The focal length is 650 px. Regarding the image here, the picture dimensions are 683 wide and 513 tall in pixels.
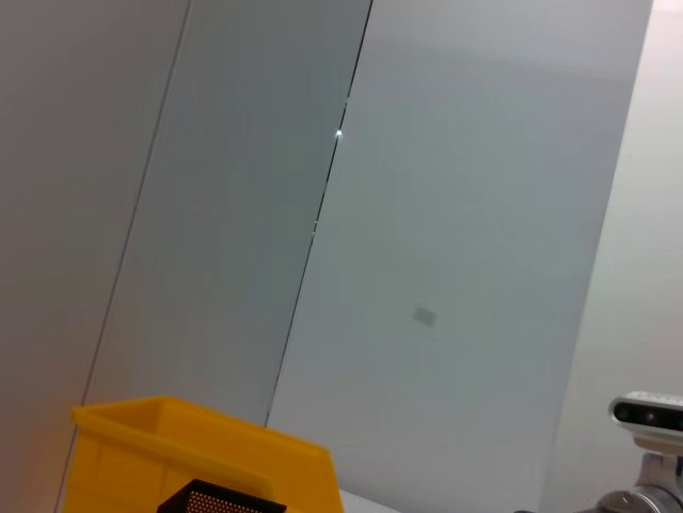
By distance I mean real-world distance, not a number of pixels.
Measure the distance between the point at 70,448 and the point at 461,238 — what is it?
0.58 m

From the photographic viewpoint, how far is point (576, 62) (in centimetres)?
92.3

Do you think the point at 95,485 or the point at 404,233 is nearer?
the point at 95,485

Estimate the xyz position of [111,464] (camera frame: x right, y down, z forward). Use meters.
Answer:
(-0.178, 0.164, 0.524)

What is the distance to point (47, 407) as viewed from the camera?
1.892ft

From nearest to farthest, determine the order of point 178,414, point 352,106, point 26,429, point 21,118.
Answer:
point 21,118, point 26,429, point 178,414, point 352,106

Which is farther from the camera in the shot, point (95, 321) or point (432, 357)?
point (432, 357)

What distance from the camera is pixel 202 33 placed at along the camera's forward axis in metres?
0.67

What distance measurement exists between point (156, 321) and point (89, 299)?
0.351 feet

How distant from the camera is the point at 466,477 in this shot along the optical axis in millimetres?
892

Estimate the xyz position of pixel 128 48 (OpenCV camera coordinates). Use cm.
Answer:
(-18.3, -18.8, 58.3)

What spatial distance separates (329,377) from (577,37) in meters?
0.60

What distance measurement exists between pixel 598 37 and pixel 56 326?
0.80 metres

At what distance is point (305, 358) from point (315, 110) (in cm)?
36.9

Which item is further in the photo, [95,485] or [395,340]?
[395,340]

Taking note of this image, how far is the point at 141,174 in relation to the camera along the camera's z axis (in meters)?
0.63

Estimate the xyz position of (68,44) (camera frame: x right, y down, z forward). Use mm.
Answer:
(-212, -172, 524)

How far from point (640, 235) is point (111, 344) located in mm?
1790

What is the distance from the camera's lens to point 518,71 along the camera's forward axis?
0.95m

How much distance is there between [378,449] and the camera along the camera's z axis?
93.5cm

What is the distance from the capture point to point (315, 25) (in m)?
0.89

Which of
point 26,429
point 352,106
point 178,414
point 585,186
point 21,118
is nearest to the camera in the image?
point 21,118

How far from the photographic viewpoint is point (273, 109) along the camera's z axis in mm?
829
